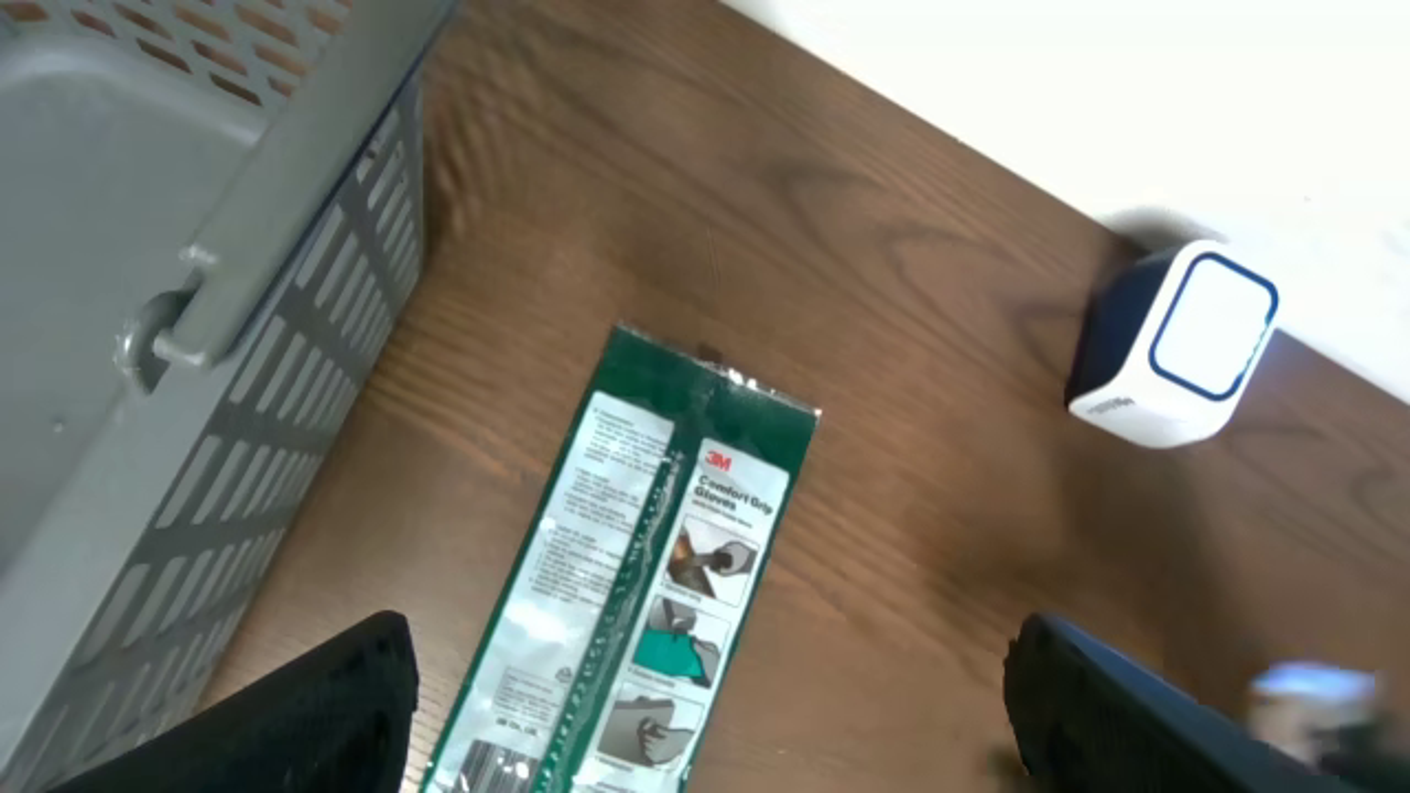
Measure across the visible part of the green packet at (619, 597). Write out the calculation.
Actual span ≈ 13.6 cm
Opposite edges: (518, 556), (736, 645)
Apparent span = √((736 - 518)² + (645 - 556)²) = 235 px
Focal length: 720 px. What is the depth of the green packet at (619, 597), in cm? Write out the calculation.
Depth = focal length × actual span / apparent span = 720 × 13.6 / 235 = 41.7 cm
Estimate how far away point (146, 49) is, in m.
0.350
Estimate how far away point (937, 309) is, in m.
0.501
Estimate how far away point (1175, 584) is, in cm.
51.4
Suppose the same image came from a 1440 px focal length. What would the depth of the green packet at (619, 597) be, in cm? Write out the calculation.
Depth = focal length × actual span / apparent span = 1440 × 13.6 / 235 = 83.3 cm
